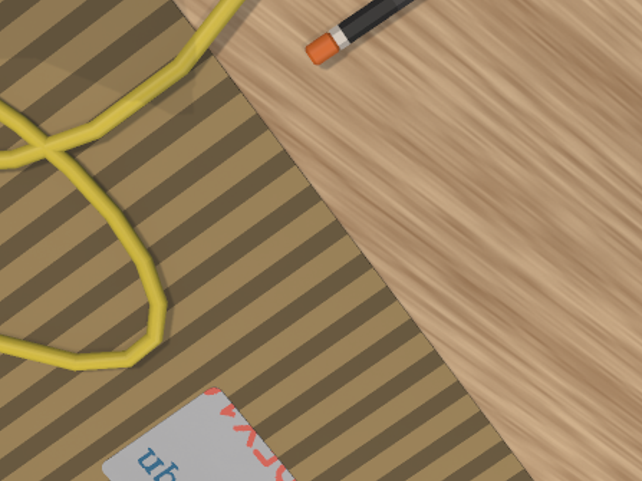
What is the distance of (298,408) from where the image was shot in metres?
0.350

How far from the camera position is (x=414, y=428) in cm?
35.3

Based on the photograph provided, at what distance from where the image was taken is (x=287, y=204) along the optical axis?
0.331m

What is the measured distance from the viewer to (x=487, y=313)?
0.344 metres

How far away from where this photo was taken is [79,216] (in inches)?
13.05

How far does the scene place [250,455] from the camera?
0.354 m

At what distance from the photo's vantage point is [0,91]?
0.321 m

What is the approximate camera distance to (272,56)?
1.051 feet
